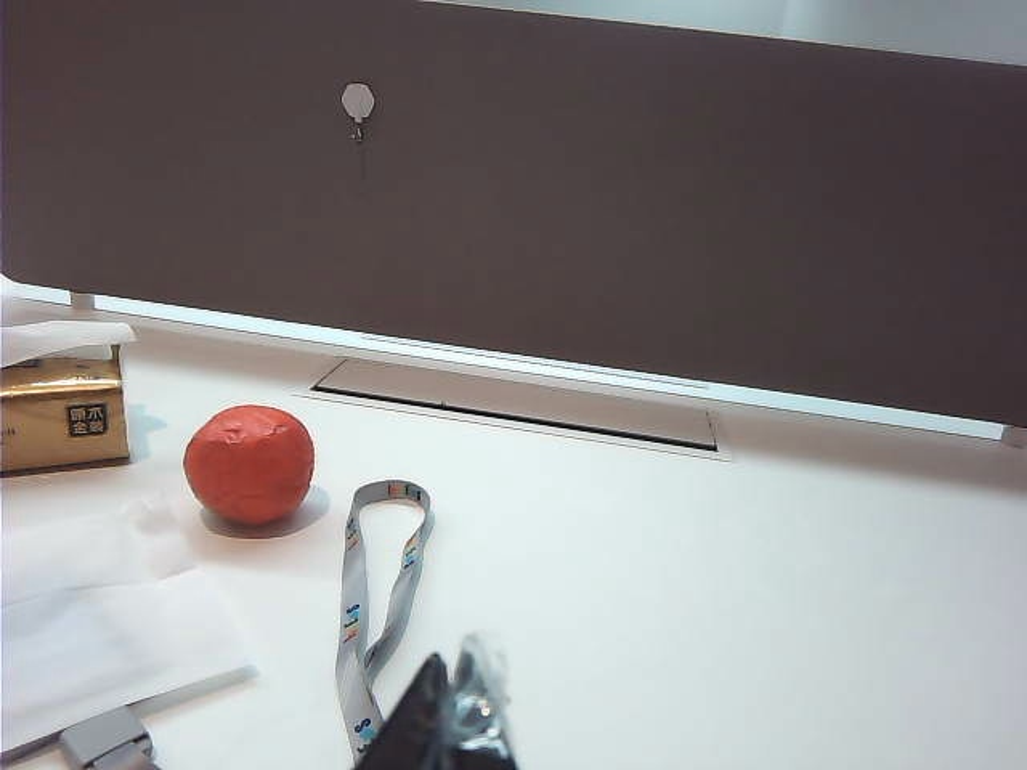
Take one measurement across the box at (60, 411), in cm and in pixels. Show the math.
Actual size ≈ 7.1 cm
Edges: (54, 358), (66, 463)
Apparent size = √((66 − 54)² + (463 − 358)²) = 106 px
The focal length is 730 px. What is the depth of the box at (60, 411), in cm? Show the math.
Depth = focal length × actual size / apparent size = 730 × 7.1 / 106 = 48.9 cm
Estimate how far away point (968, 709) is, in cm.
36.7
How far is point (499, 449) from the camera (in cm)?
59.1
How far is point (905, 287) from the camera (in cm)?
67.6
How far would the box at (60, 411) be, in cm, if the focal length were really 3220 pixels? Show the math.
Depth = focal length × actual size / apparent size = 3220 × 7.1 / 106 = 215.7 cm
